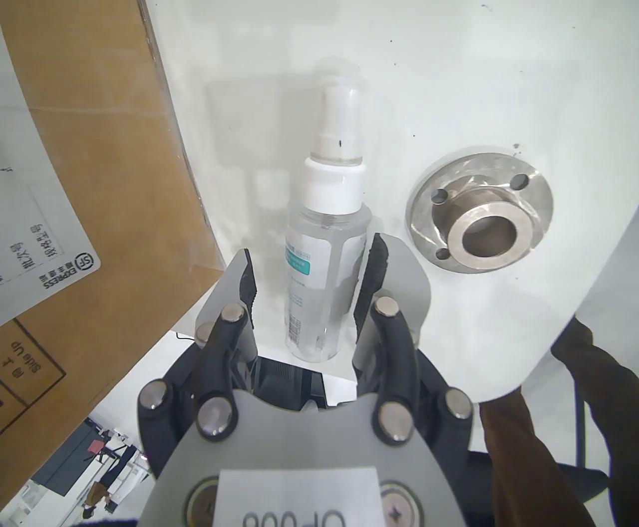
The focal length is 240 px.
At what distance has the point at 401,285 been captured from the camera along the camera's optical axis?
90 millimetres

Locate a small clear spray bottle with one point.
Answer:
(332,195)

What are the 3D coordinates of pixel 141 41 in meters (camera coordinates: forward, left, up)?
(0.108, 0.083, 0.104)

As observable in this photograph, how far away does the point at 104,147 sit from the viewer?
10.0 cm

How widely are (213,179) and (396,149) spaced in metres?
0.105

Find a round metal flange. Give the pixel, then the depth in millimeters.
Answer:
(479,212), 96 millimeters

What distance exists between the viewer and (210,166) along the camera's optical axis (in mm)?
141

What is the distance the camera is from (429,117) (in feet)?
0.311

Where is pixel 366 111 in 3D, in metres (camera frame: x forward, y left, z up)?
(0.101, -0.024, 0.061)

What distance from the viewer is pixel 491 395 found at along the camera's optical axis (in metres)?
0.163

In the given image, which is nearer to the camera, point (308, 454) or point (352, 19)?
point (308, 454)

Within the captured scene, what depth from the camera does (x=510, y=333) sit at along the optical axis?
5.25 inches

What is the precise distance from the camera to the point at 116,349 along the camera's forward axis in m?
0.108

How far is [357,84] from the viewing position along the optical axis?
9.7 cm

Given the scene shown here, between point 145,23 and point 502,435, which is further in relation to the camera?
point 502,435

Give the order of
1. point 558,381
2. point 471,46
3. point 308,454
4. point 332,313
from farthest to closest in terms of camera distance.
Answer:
point 558,381 > point 332,313 > point 471,46 > point 308,454

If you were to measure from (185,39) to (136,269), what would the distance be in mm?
114

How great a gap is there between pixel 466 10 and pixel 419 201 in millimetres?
71

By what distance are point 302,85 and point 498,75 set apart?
0.077m
